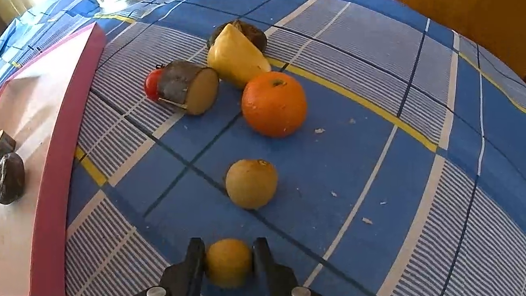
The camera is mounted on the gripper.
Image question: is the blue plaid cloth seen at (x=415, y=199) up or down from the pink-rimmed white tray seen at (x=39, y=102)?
Down.
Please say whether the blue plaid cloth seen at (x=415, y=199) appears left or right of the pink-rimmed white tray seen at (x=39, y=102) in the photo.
Right.
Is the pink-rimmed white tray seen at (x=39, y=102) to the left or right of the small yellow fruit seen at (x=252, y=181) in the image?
Left.
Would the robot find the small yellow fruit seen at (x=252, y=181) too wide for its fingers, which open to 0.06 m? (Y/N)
N.
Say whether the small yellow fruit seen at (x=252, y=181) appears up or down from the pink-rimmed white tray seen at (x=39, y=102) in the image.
Down.
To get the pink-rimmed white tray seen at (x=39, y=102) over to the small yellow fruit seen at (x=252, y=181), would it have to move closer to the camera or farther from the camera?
Closer.
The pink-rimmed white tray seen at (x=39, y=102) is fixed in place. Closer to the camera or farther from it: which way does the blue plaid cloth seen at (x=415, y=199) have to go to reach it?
Farther.
